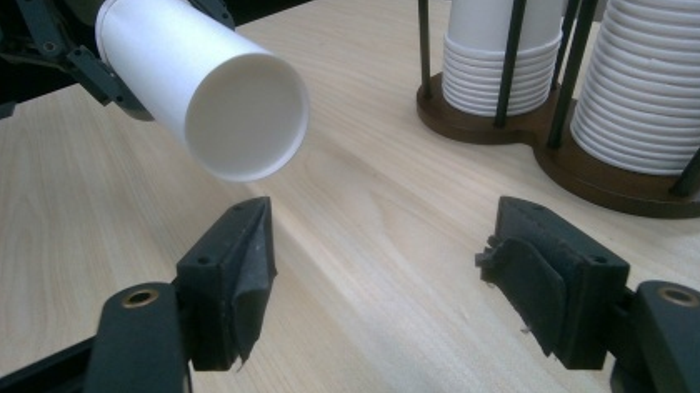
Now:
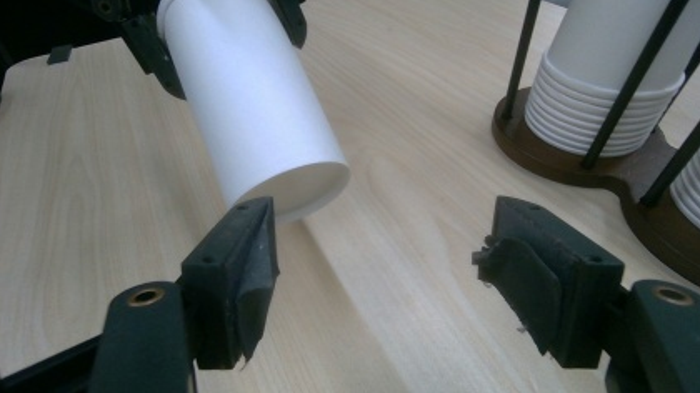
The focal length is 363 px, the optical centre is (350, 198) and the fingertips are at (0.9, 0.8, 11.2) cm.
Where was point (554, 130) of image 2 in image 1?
[466, 99]
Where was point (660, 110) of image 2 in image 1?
[551, 64]
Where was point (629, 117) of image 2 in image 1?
[521, 74]
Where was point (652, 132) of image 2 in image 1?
[551, 85]
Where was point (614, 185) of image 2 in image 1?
[526, 138]
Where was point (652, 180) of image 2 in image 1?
[550, 124]
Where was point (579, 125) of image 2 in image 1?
[484, 89]
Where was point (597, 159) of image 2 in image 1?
[506, 117]
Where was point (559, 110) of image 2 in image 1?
[466, 80]
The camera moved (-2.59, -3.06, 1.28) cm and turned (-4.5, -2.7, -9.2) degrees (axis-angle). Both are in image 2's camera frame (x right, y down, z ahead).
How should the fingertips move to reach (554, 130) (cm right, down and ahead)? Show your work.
Match in image 1: (466, 99)
Lens distortion: small
With the camera's turn undone = (466, 99) rotated by (4.5, 2.7, 9.2) degrees = (505, 88)
Parallax in x = 505 - 554 = -49 px
Pixels from centre = 505 - 350 = 155 px
Depth = (focal length * move right - pixels from centre * move ahead) / parallax = (363 * (-2.59) - 155 * 1.28) / (-49) = (-940.17 - 198.4) / (-49) = -1138.57 / (-49) = 23.2 cm
Right of the camera = (x - centre x) * depth / focal length = (554 - 350) * 23.2 / 363 = 13.0 cm
Down from the camera = (y - centre y) * depth / focal length = (130 - 198) * 23.2 / 363 = -4.3 cm
Offset = (right, down, depth) - fingertips = (13.0, -4.3, 23.2) - (0.9, 0.8, 11.2) = (12.1, -5.1, 12.0) cm
Between the fingers? no
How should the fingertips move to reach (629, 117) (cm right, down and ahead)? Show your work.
Match in image 1: (521, 74)
Lens distortion: small
With the camera's turn undone = (521, 74) rotated by (4.5, 2.7, 9.2) degrees = (569, 70)
Parallax in x = 569 - 629 = -60 px
Pixels from centre = 569 - 350 = 219 px
Depth = (focal length * move right - pixels from centre * move ahead) / parallax = (363 * (-2.59) - 219 * 1.28) / (-60) = (-940.17 - 280.32) / (-60) = -1220.49 / (-60) = 20.3 cm
Right of the camera: about 15.8 cm
Down from the camera: about -4.6 cm
Offset = (right, down, depth) - fingertips = (15.8, -4.6, 20.3) - (0.9, 0.8, 11.2) = (14.9, -5.4, 9.1) cm
Between the fingers? no
